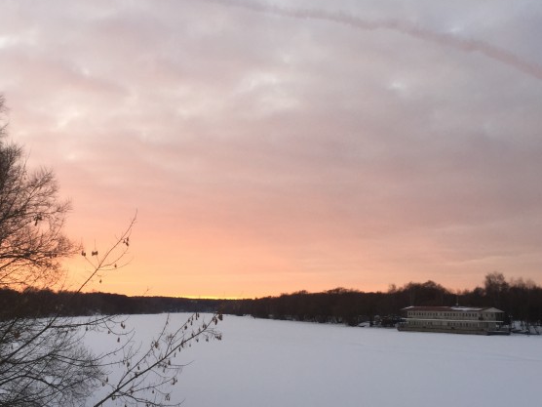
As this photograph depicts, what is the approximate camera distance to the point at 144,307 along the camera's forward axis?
4.77m

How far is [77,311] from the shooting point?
5.30 metres

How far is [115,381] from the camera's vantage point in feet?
77.3

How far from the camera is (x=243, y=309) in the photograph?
4.42m

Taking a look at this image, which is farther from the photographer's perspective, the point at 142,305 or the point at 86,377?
the point at 86,377

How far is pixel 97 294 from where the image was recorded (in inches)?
165

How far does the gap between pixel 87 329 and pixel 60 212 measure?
10.4m

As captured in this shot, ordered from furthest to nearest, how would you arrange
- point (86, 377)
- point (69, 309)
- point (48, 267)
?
point (86, 377)
point (48, 267)
point (69, 309)

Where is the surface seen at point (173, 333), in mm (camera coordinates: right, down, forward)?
(-546, 717, 3176)

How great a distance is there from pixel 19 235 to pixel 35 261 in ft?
3.56

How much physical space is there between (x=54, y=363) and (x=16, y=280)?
187cm

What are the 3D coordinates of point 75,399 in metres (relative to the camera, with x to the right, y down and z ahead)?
(-5.49, 5.49, 15.92)

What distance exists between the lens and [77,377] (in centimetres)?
1510

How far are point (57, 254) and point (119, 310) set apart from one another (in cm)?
825

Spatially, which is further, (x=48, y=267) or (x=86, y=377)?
(x=86, y=377)

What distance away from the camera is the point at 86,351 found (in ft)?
53.7

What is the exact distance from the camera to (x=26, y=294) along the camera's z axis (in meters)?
3.43

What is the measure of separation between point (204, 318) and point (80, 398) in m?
13.8

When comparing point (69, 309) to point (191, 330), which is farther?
point (69, 309)

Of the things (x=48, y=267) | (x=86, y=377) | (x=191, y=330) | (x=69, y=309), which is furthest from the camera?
(x=86, y=377)

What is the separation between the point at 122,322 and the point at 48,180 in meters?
11.8

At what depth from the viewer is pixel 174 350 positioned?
3088 millimetres

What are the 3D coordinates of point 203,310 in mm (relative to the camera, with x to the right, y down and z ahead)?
(-410, 643, 3453)
